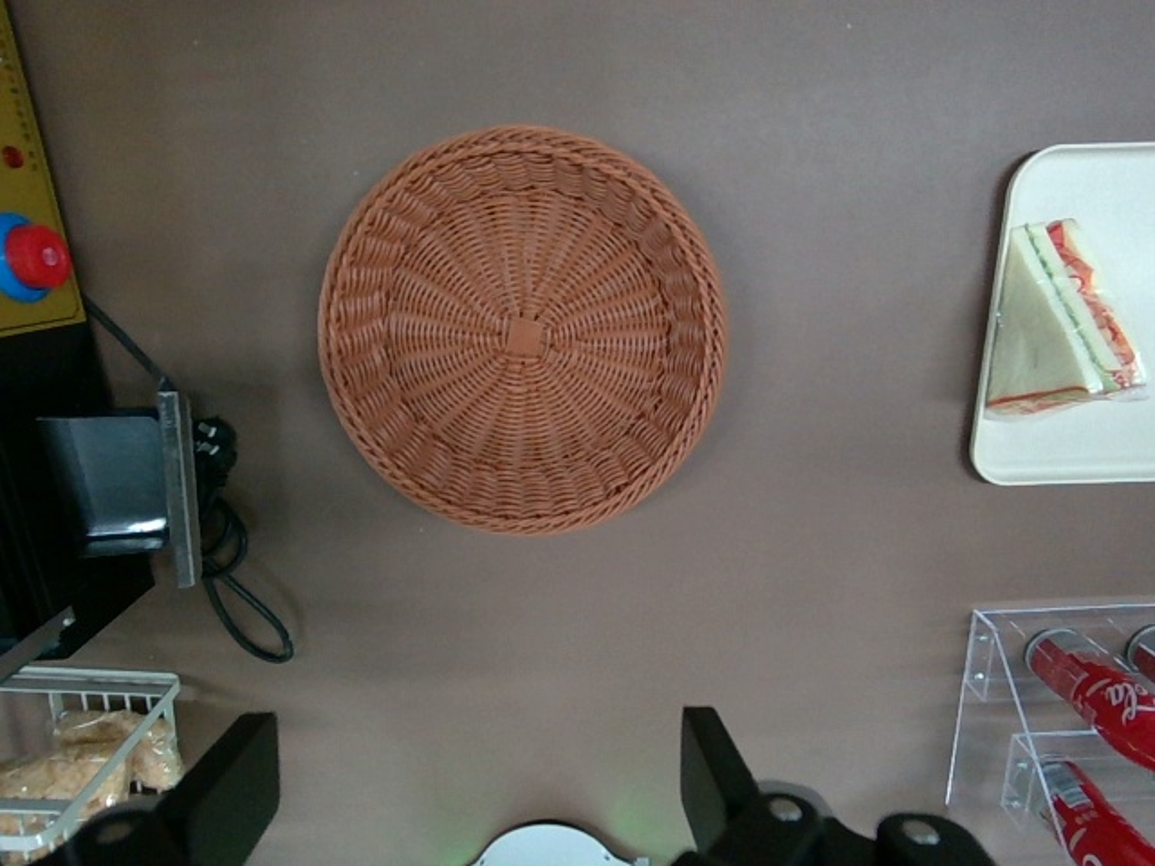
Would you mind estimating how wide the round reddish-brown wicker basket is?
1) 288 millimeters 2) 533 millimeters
1)
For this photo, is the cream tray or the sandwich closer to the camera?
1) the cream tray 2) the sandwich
2)
